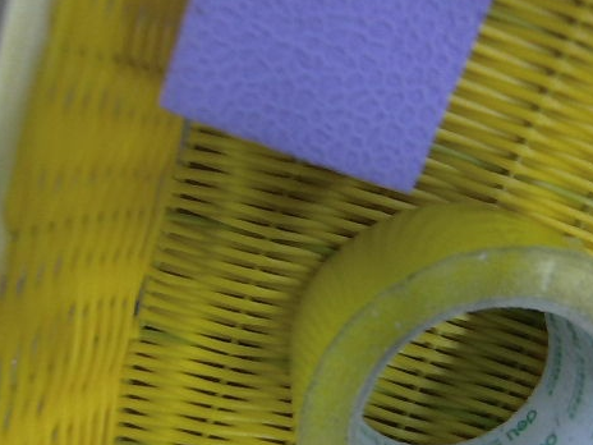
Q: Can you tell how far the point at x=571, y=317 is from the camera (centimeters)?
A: 15.6 centimeters
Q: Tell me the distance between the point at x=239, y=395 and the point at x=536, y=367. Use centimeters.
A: 10.8 centimeters
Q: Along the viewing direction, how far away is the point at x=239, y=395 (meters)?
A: 0.211 meters
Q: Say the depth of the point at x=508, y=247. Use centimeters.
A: 14.9 centimeters
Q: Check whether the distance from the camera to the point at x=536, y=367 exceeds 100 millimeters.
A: Yep
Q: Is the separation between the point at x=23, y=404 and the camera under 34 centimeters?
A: Yep
